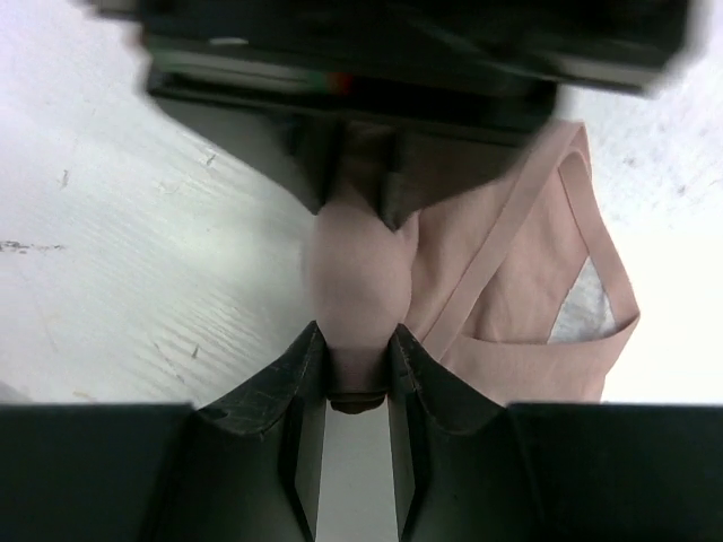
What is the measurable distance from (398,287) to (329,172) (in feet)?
0.125

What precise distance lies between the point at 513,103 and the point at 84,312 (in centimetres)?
14.8

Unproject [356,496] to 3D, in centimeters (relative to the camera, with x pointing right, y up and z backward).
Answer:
(-0.1, -8.0, -15.7)

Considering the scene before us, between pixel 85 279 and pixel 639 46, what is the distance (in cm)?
16.1

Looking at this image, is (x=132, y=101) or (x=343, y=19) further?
(x=132, y=101)

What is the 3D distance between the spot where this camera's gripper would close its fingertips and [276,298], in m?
0.028

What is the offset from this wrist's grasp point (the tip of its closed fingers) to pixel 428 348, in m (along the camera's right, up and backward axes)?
(0.026, -0.008, -0.001)

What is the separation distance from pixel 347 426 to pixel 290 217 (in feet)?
0.250

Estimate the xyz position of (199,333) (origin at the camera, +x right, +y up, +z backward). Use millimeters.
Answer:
(-55, -22, -152)

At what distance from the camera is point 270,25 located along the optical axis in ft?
0.174

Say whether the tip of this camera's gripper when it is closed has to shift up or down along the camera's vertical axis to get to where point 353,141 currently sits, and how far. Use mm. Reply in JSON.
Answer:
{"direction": "up", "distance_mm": 55}

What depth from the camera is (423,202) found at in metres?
0.107

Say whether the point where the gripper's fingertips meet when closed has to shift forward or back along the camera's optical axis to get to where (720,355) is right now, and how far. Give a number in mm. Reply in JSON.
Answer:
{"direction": "forward", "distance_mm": 24}

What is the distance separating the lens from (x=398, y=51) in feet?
0.170

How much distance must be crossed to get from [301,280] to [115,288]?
0.205 ft

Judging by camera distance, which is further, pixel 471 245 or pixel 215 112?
pixel 471 245

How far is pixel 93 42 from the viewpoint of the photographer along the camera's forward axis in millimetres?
150

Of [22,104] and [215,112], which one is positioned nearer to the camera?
[215,112]

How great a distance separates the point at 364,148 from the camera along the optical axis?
12.7 cm

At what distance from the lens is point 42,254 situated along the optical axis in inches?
5.79

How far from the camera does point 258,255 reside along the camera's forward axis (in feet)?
0.508

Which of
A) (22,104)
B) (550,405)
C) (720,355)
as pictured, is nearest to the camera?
(550,405)

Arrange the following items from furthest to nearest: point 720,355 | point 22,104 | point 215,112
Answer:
point 720,355, point 22,104, point 215,112

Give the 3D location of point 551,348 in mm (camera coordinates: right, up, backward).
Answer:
(65, -27, -149)

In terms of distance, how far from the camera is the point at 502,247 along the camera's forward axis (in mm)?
149

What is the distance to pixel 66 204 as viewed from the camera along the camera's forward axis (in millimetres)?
148

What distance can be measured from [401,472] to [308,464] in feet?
0.070
